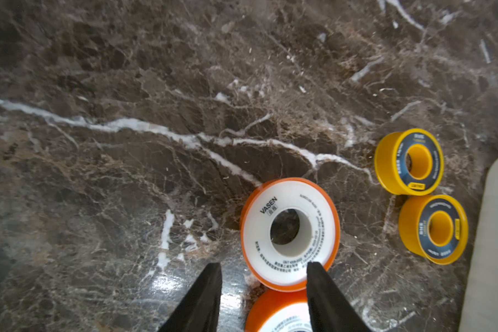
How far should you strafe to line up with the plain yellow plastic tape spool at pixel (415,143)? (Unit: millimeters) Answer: Roughly 132 mm to the right for the plain yellow plastic tape spool at pixel (415,143).
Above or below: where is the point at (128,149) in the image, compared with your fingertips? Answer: The point at (128,149) appears above the fingertips in the image.
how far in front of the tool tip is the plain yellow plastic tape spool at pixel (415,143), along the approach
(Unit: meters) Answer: I'd say 0.089 m.
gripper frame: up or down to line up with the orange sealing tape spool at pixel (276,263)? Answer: To aim directly at the orange sealing tape spool at pixel (276,263), the end effector must shift, in its own frame, down.
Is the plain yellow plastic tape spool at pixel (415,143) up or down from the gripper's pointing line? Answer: For pointing at the plain yellow plastic tape spool at pixel (415,143), the required vertical shift in the tool frame is up.
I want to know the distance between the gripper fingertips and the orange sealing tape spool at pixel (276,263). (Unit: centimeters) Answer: About 4.0 cm from the orange sealing tape spool at pixel (276,263).
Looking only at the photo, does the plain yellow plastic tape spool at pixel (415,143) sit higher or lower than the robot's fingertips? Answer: The plain yellow plastic tape spool at pixel (415,143) is higher in the photo.
